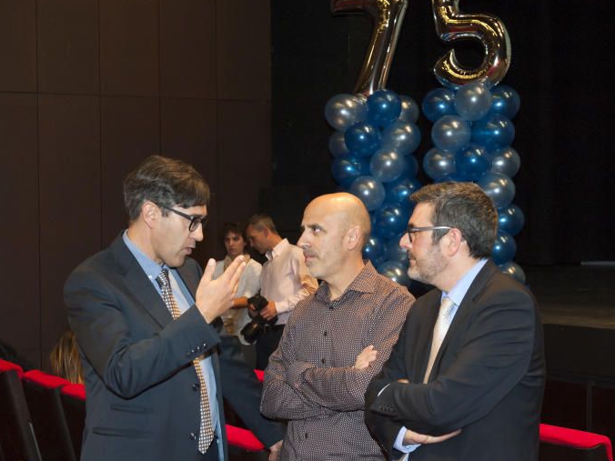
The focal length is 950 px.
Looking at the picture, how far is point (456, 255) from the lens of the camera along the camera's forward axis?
2182mm

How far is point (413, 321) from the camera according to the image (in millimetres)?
2274

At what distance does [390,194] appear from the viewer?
687 cm

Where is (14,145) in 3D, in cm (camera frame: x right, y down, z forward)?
(-212, -61, 686)

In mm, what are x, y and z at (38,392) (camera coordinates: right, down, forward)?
(-1040, 626, 3647)

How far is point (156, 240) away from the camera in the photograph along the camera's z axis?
2272 millimetres

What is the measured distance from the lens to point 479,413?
6.57ft

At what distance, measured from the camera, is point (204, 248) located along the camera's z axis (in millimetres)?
7509

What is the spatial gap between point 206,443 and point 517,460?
76 centimetres

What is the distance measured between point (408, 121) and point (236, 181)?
157cm

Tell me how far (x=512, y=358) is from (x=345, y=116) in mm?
5020

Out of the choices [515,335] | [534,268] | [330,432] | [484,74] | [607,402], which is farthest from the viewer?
[534,268]

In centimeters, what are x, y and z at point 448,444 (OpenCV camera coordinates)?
(31, 46, 206)

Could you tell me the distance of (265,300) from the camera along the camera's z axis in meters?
2.97

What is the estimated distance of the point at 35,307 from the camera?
6.89 metres

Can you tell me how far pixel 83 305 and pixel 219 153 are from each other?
5.53 meters

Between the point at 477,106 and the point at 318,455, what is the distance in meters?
4.49

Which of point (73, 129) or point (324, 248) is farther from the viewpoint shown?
point (73, 129)

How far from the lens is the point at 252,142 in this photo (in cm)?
781

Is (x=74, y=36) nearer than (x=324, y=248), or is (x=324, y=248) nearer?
(x=324, y=248)

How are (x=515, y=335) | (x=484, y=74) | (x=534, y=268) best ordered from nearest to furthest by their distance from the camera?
(x=515, y=335), (x=484, y=74), (x=534, y=268)

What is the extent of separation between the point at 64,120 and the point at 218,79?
1316 mm

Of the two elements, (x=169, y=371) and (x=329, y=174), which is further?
(x=329, y=174)
